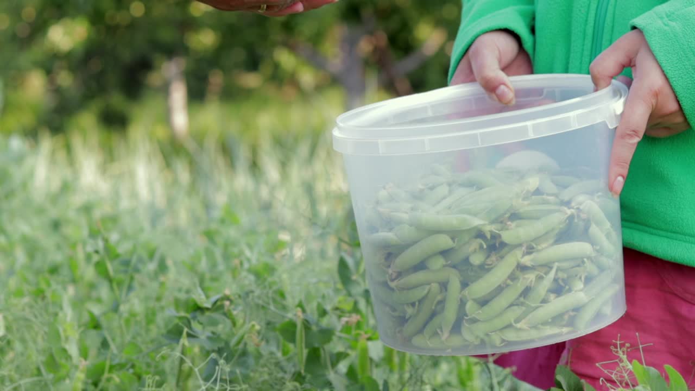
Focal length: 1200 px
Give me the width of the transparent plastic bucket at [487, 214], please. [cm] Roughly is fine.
25
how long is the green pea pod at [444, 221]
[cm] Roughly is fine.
7
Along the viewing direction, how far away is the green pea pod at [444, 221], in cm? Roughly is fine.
107
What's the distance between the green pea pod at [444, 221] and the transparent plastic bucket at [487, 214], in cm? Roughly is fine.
4
